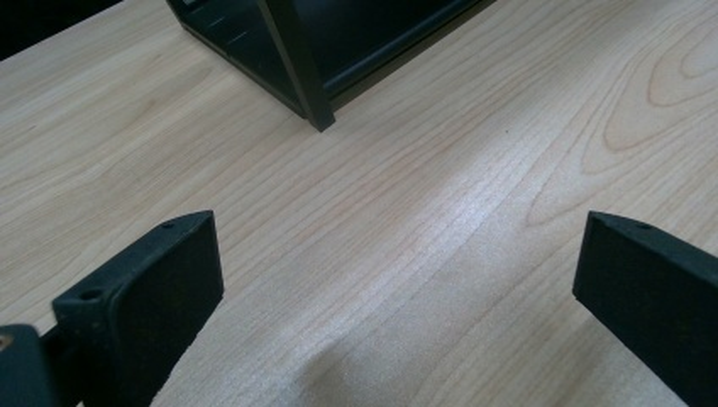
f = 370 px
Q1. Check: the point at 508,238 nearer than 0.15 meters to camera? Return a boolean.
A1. True

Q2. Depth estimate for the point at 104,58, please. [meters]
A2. It's roughly 0.251 meters from the lens.

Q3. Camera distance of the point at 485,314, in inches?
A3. Around 3.8 inches.

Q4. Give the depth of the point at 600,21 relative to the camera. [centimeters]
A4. The depth is 16.3 centimeters.

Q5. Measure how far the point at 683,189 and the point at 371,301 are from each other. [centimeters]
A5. The distance is about 9.7 centimeters.

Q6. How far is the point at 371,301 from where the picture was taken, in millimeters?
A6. Roughly 107 millimeters from the viewpoint.

